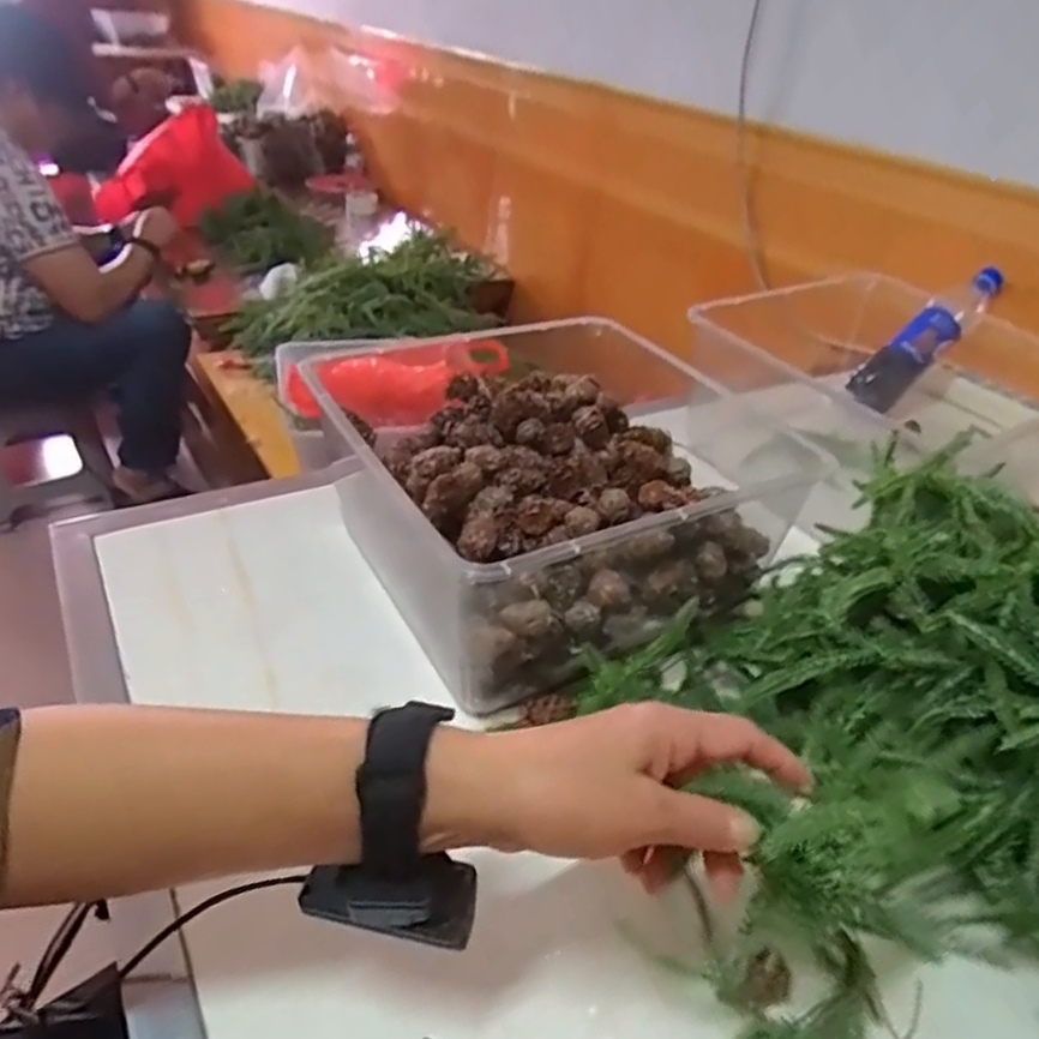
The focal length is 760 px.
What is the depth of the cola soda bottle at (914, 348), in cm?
93.4
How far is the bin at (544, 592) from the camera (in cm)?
57.7
